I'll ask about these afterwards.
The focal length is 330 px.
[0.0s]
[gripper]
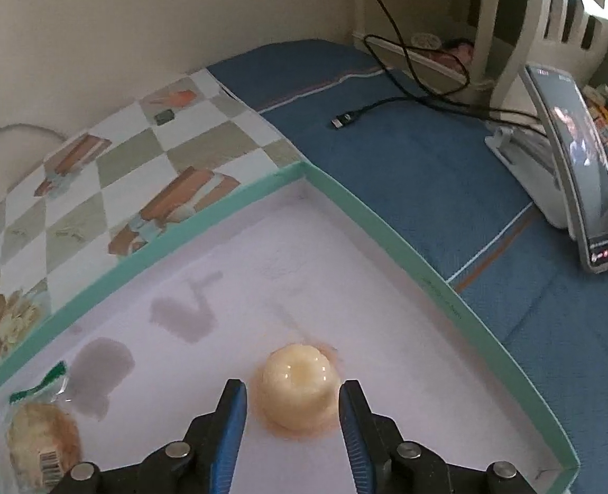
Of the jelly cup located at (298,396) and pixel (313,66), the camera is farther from pixel (313,66).
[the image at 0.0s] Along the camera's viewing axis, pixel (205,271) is 7 in out.
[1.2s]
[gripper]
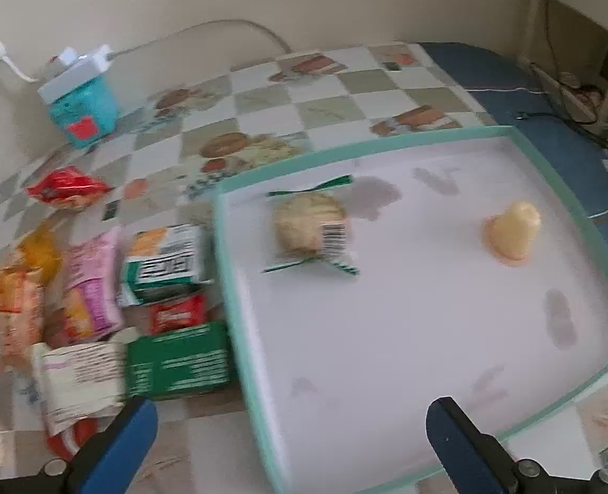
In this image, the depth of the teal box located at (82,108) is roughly 13 in.
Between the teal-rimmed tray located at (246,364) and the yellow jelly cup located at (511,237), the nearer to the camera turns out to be the teal-rimmed tray.
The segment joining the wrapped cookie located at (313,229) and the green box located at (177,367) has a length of 5 in.
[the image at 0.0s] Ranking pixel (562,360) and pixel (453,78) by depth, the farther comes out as pixel (453,78).
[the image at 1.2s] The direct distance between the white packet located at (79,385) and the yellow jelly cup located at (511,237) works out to 12 in.
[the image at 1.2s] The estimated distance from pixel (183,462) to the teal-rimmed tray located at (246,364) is 3 in.
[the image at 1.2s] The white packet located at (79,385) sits 6 in from the camera.
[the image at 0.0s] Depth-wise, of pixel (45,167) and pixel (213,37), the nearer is pixel (45,167).
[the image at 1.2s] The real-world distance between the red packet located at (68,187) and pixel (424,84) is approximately 16 in.
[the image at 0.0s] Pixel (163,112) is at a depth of 12 in.
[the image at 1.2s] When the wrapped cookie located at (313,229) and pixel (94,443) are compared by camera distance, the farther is the wrapped cookie located at (313,229).
